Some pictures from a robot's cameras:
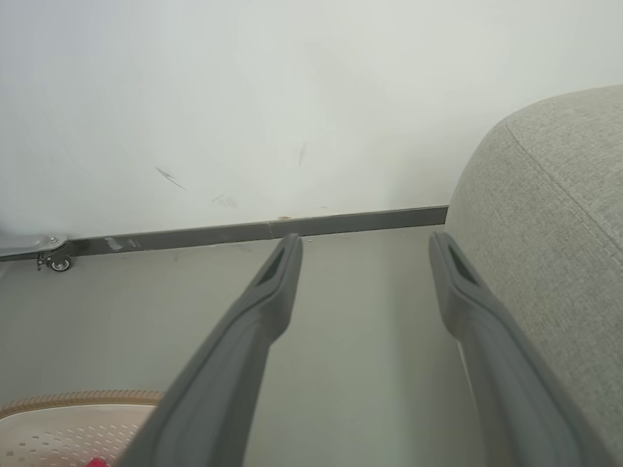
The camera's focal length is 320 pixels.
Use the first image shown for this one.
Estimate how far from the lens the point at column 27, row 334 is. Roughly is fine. roughly 66 centimeters
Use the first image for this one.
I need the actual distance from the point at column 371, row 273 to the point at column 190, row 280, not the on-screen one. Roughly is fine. roughly 37 centimeters
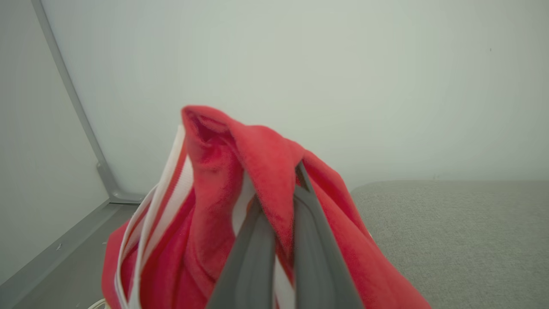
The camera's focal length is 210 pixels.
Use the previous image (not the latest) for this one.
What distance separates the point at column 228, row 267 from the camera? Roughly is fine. roughly 70 centimeters
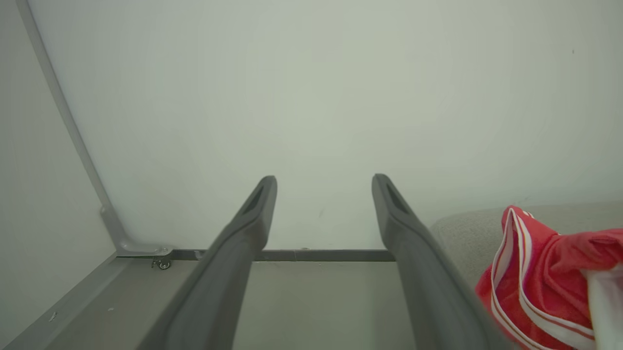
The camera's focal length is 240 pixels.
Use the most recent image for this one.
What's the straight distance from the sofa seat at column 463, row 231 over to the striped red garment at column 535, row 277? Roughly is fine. roughly 18 centimeters
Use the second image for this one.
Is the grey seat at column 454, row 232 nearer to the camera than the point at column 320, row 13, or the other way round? the grey seat at column 454, row 232
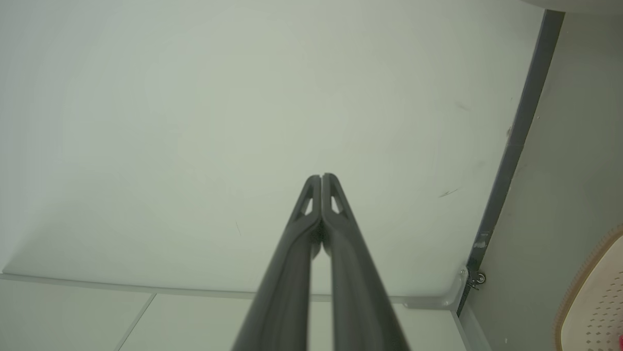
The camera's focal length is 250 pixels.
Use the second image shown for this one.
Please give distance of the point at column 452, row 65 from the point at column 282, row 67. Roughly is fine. roughly 45 centimeters
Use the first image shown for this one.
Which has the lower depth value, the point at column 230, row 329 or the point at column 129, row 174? the point at column 230, row 329
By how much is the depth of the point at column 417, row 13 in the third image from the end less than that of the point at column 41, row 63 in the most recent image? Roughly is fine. 15 centimeters
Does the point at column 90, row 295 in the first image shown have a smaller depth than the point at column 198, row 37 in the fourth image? nope
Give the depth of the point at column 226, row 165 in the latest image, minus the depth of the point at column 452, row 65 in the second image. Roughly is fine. 24 centimeters
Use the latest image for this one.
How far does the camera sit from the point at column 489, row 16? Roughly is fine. roughly 58 centimeters
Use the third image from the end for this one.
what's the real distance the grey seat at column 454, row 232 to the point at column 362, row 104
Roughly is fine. roughly 44 centimeters
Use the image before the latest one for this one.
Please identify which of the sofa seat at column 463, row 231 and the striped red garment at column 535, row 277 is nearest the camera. the striped red garment
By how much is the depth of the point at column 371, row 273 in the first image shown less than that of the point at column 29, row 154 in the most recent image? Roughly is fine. 17 centimeters
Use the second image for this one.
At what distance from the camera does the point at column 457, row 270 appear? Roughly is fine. roughly 25 centimeters
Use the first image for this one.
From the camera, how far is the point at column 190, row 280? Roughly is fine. roughly 69 centimeters
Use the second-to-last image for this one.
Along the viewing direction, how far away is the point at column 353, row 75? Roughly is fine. roughly 58 centimeters
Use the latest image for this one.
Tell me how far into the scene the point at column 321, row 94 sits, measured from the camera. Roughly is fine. roughly 68 centimeters
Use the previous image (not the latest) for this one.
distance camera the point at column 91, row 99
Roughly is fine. roughly 71 centimeters
